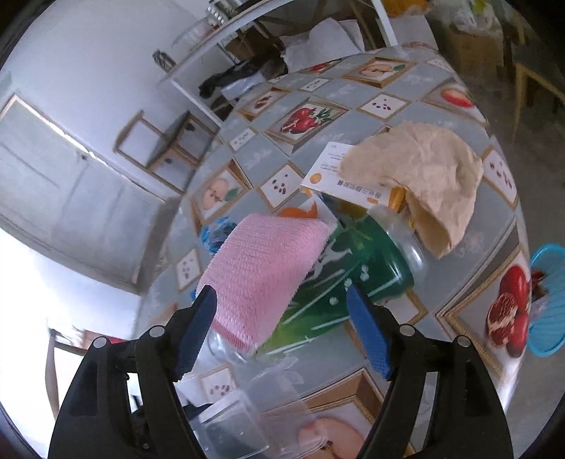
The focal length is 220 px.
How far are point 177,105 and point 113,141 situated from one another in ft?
2.083

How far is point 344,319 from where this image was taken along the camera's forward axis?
5.61 inches

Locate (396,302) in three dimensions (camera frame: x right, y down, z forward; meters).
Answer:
(0.103, 0.061, 0.165)

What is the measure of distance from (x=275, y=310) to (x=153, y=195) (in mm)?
1962

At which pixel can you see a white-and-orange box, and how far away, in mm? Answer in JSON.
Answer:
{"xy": [335, 178], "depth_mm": 219}

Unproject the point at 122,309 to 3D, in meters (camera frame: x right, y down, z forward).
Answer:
(-1.203, 0.578, 1.262)

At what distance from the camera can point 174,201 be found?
1.646 metres

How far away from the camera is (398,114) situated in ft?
0.807

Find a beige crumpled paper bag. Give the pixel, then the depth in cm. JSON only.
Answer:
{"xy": [423, 183], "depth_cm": 15.1}

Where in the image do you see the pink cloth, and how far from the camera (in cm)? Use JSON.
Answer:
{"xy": [261, 278], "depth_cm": 14.0}

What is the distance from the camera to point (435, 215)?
0.446 feet

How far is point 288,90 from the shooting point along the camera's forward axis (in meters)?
0.455

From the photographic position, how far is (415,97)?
23.9 cm

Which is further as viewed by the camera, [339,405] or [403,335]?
[339,405]

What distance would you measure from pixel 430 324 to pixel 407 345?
11.6 centimetres

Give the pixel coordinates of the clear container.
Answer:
[247, 416]

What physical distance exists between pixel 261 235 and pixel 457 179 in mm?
201

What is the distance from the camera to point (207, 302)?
96 mm

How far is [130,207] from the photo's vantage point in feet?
5.003

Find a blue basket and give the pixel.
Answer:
(553, 305)

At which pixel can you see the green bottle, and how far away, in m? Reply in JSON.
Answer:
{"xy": [345, 278], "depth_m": 0.136}

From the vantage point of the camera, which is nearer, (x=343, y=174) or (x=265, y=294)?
(x=265, y=294)
